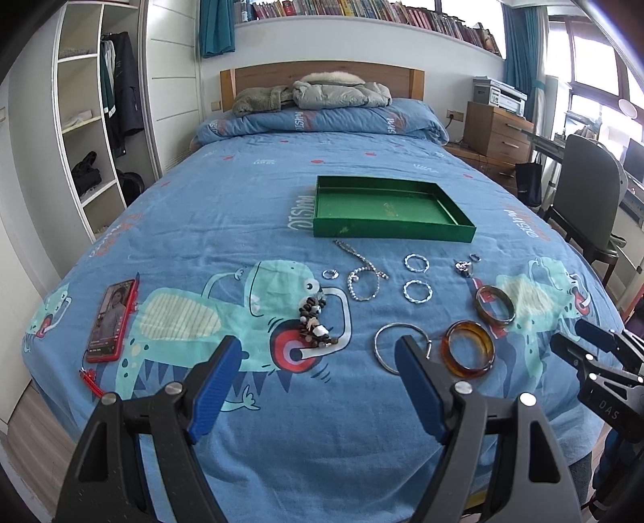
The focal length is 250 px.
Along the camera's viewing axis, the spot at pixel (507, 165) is 1.426 m out.
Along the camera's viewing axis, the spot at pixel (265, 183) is 0.611 m out.
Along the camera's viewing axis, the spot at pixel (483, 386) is 0.209 m out.
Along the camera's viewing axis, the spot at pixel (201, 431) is 0.062 m out.
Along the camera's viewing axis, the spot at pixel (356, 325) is 0.289 m out.
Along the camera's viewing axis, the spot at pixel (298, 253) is 0.383 m out.
